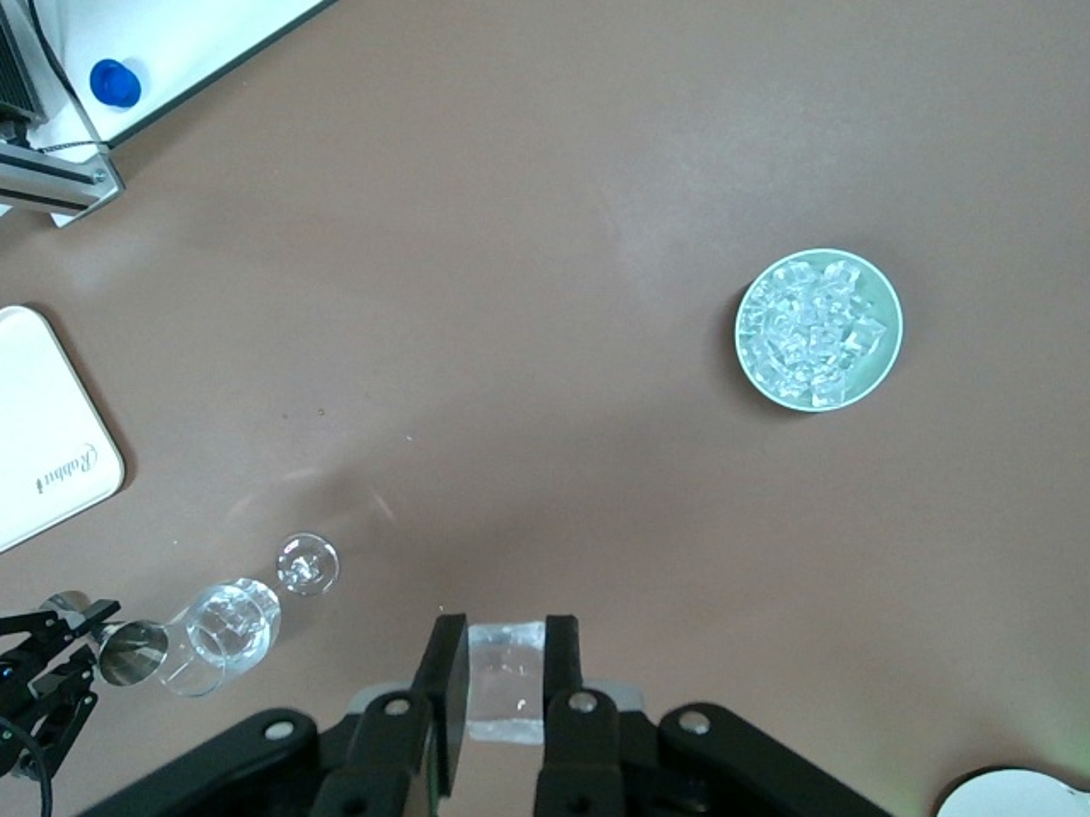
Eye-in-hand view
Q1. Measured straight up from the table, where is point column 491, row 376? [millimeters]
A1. 0 mm

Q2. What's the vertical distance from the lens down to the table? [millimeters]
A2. 622 mm

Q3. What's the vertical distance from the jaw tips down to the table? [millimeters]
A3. 471 mm

